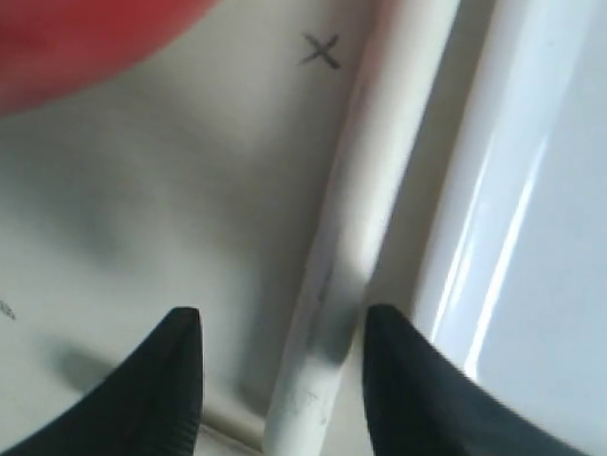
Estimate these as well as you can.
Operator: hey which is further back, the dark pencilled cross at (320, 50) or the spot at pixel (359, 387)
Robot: The spot at pixel (359, 387), it's more distant.
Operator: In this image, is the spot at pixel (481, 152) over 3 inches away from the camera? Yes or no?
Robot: yes
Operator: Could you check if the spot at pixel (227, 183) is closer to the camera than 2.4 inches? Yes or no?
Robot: no
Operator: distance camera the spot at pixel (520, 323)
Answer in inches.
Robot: I'd say 5.3 inches.
